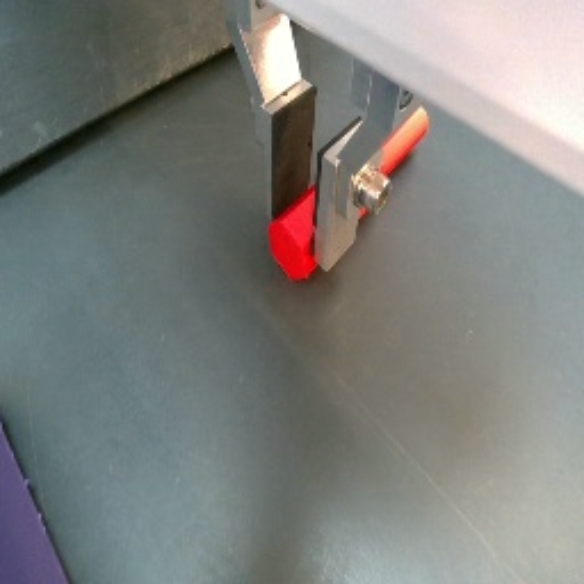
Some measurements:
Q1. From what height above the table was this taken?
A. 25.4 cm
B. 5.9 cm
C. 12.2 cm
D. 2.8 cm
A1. C.

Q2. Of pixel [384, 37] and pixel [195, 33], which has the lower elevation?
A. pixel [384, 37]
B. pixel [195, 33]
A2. B.

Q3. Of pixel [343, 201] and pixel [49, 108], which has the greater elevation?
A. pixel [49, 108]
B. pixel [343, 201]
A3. B.

